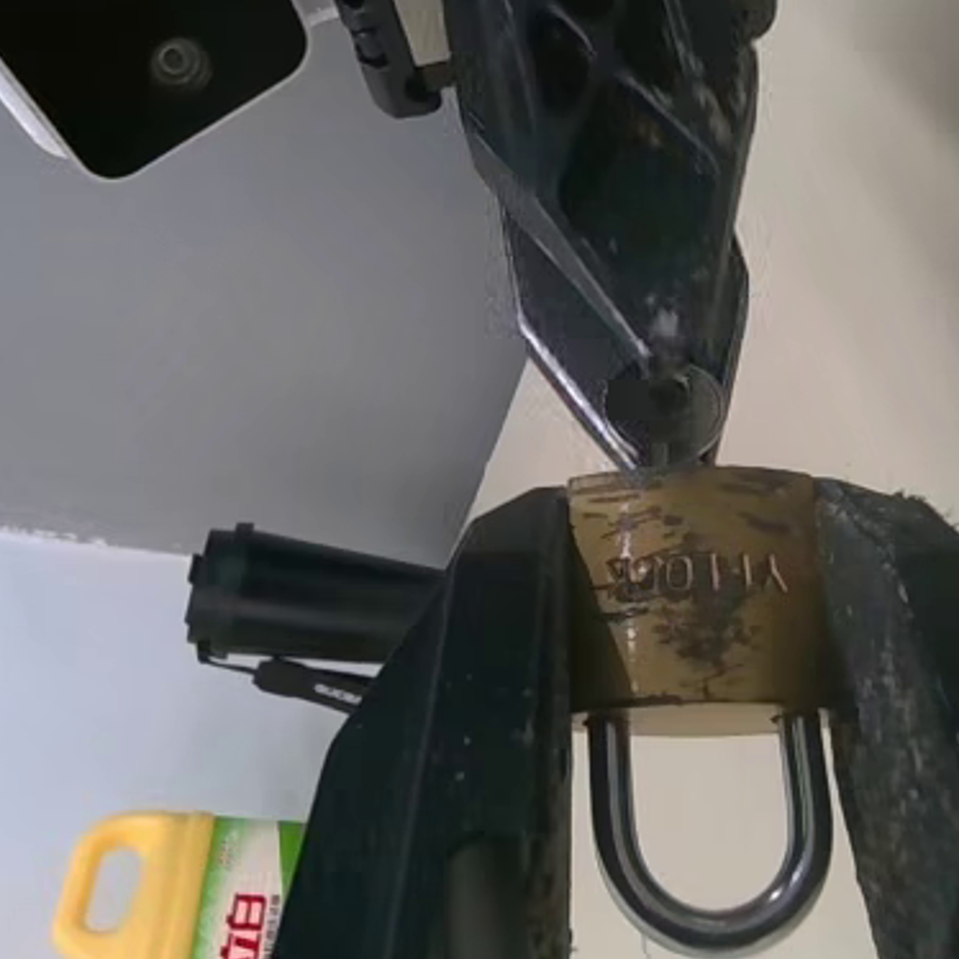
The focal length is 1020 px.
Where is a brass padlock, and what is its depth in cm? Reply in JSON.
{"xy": [701, 585], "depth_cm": 8.7}
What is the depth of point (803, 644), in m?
0.087
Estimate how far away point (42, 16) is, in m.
0.135
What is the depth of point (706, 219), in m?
0.093
